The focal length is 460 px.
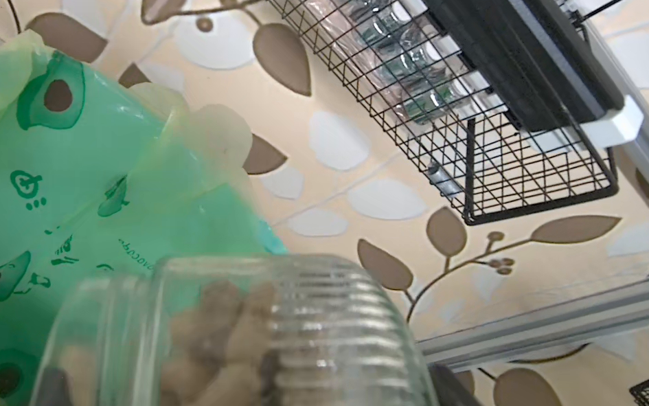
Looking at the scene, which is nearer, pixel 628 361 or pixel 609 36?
pixel 609 36

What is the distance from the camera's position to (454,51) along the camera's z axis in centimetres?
25.6

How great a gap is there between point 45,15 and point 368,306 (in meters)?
0.49

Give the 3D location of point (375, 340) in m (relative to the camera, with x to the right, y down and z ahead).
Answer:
(0.007, 0.021, 0.084)

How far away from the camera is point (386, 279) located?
0.68m

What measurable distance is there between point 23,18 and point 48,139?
303 millimetres

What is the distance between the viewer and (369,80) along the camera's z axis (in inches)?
11.28

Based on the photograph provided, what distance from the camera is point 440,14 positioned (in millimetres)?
243

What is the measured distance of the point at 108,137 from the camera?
22.2 cm

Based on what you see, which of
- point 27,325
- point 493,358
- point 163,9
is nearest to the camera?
point 27,325

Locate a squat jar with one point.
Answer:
(282, 371)

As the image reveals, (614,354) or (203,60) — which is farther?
(614,354)

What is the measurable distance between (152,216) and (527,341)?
22.16 inches

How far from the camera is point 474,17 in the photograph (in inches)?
9.25

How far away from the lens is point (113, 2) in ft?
1.34

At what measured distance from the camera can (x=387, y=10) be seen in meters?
0.25

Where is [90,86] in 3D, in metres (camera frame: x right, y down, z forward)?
(-0.115, -0.053, 0.206)

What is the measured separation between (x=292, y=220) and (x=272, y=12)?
0.883ft
